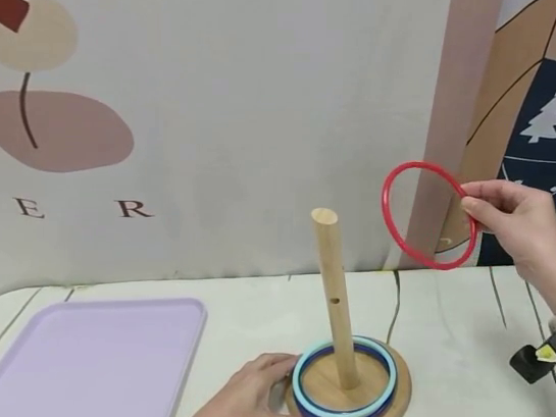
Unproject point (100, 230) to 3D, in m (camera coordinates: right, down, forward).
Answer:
(-0.215, 0.031, 0.676)

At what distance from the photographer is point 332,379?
535mm

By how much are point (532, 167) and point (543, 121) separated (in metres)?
0.074

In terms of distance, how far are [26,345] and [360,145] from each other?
1.537ft

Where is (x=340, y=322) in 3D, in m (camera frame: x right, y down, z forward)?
(0.058, 0.118, 0.444)

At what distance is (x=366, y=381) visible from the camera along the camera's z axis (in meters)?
0.520

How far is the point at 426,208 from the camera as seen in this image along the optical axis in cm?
59.3

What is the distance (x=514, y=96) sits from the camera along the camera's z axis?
1.655 feet

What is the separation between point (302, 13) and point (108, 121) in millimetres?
247

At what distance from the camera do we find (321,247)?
0.380 meters

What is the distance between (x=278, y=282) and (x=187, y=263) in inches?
4.98

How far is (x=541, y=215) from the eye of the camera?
1.214 feet

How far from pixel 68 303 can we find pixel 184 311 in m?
0.160

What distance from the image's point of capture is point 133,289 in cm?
72.6

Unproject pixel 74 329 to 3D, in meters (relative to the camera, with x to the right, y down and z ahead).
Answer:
(-0.237, 0.162, 0.653)

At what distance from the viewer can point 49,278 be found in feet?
2.419

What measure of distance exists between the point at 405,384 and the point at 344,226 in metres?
0.236

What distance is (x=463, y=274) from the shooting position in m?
0.640
